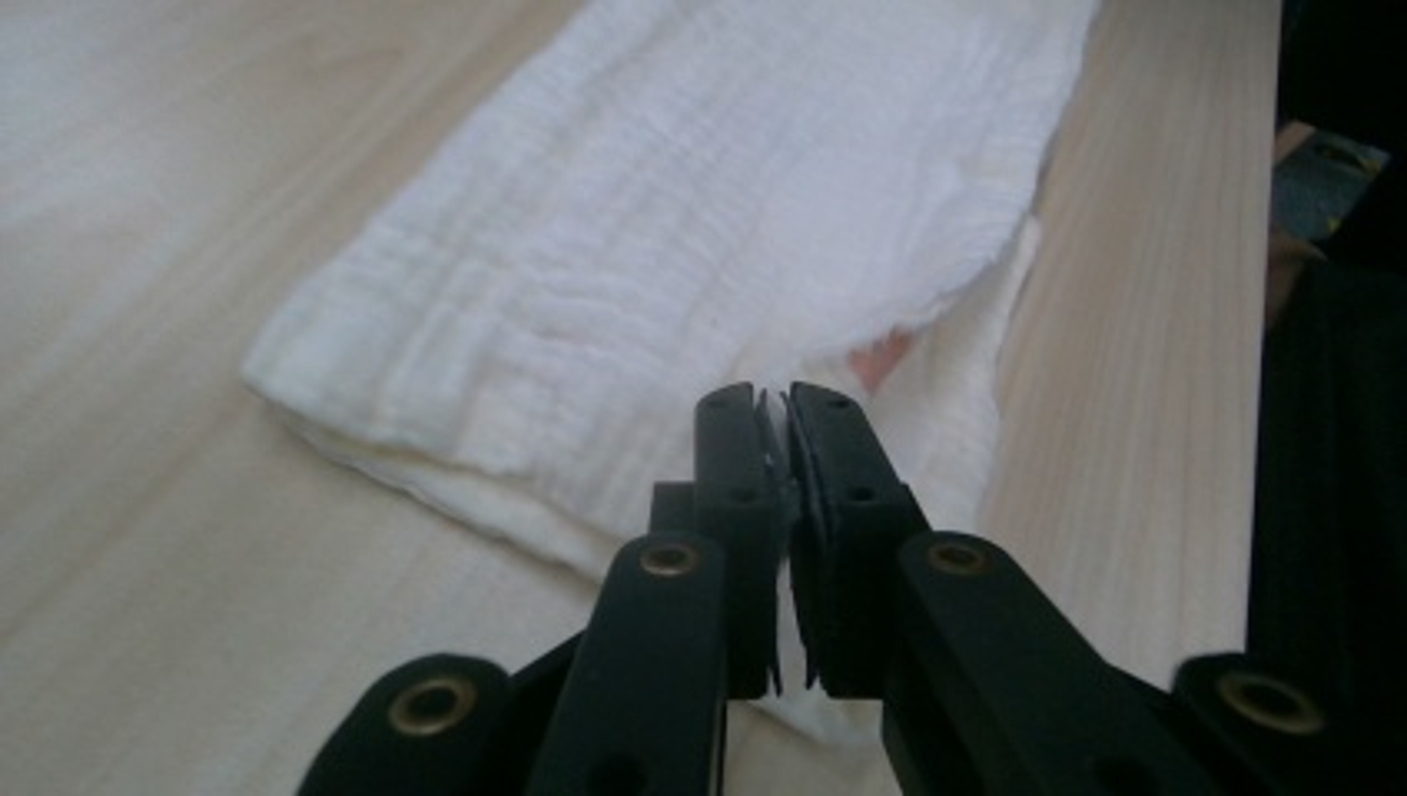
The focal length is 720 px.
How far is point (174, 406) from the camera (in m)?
0.14
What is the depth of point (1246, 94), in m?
0.24
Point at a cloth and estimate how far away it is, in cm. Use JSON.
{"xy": [698, 200], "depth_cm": 18.4}
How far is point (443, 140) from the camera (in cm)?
18.1
